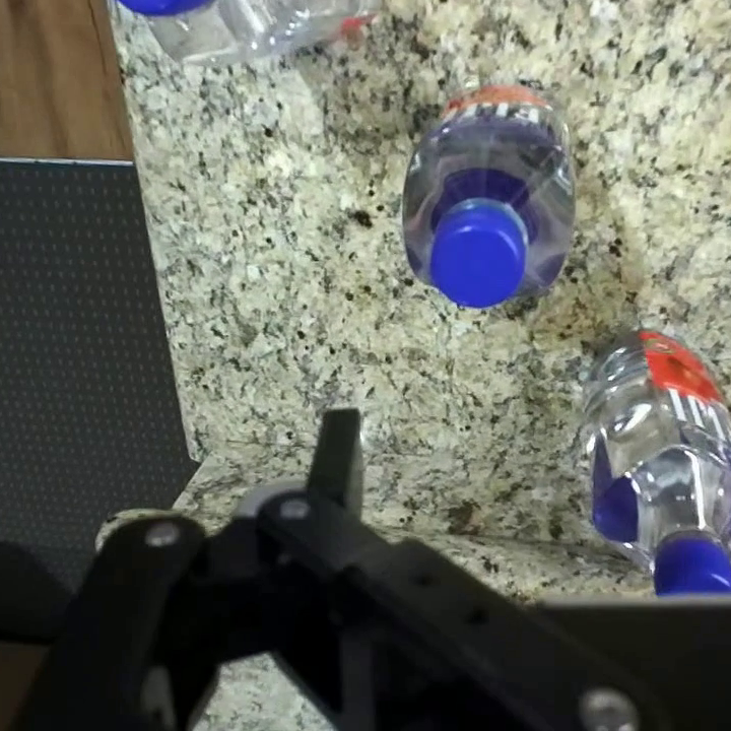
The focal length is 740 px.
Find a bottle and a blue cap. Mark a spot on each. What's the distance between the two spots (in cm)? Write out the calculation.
Bottle: at (489, 174), depth ≈ 24.4 cm
Blue cap: at (480, 250), depth ≈ 22.6 cm
Offset in the image plane ≈ 2.8 cm
Depth offset = 24.4 − 22.6 = 1.8 cm
Distance = √(offset in the image plane² + depth offset²) = √(2.8² + 1.8²) = 3.3 cm
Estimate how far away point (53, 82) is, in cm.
127.6
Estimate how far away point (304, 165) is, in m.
0.409
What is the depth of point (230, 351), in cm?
47.0
